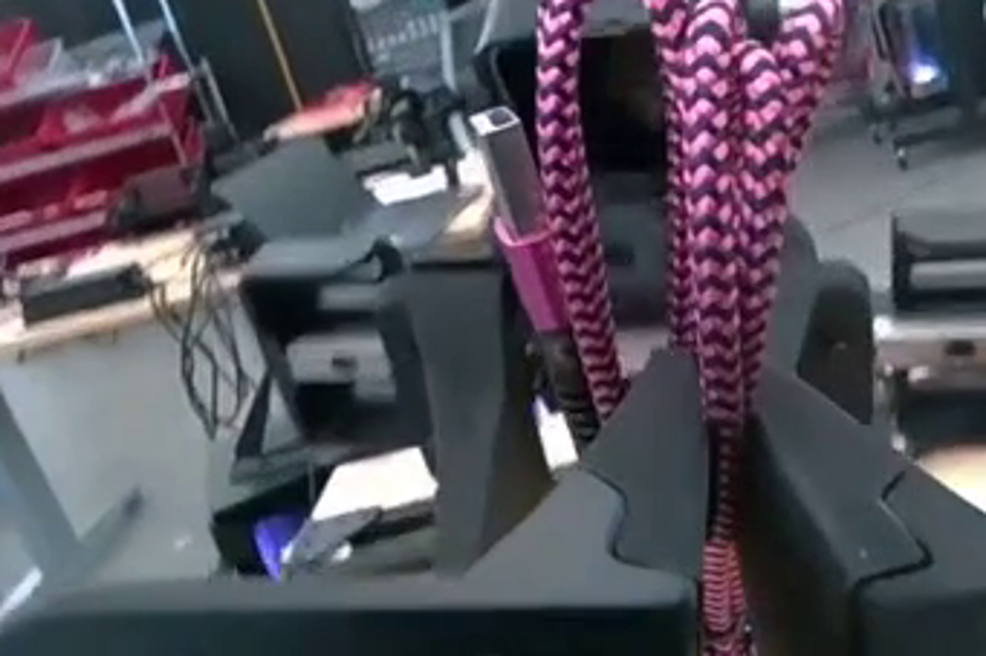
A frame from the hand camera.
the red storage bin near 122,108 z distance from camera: 4372 millimeters.
